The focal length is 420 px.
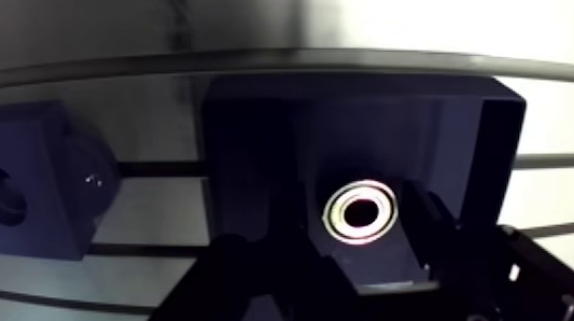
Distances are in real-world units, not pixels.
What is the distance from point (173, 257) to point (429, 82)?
6.09 inches

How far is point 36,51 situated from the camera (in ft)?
0.51

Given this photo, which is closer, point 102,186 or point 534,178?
point 102,186

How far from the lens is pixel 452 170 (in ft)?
0.60

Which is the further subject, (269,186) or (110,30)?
(269,186)

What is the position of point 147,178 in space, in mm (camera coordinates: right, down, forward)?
(-66, 9, 188)

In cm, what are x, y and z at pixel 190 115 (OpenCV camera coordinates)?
(-4.1, -1.9, 17.3)

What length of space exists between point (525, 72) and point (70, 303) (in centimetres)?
29.7

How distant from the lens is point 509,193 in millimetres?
201

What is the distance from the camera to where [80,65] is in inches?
6.48

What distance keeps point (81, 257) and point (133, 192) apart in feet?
0.14

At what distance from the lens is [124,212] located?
19.7 centimetres

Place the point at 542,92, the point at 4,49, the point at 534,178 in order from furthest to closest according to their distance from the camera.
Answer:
the point at 534,178
the point at 542,92
the point at 4,49

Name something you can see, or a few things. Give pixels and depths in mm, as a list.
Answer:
- tray [499, 154]: 163 mm
- housing [15, 196]: 176 mm
- bearing [361, 212]: 183 mm

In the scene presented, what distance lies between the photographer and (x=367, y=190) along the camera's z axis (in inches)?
6.89

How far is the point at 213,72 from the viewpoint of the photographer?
0.17 metres

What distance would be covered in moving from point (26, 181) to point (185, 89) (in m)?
0.08

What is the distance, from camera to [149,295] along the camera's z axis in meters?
0.23
